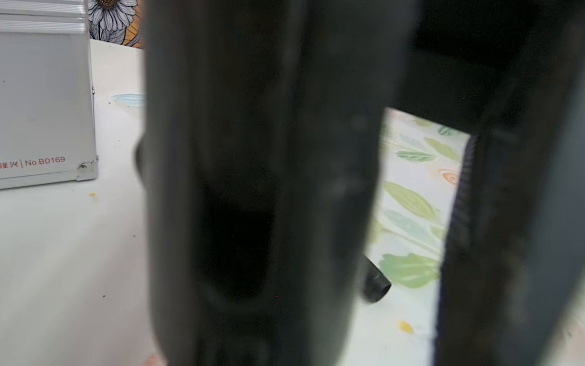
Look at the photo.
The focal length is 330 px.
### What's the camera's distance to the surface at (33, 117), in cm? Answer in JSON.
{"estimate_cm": 20.4}

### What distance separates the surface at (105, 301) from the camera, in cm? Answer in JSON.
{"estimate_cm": 18.3}

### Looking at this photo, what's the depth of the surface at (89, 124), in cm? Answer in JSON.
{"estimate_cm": 22.7}

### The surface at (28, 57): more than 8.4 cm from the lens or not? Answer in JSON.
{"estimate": true}

